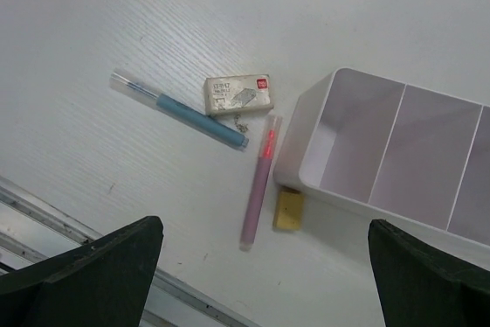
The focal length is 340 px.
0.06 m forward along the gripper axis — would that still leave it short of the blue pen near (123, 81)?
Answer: Yep.
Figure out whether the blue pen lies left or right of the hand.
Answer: Left.
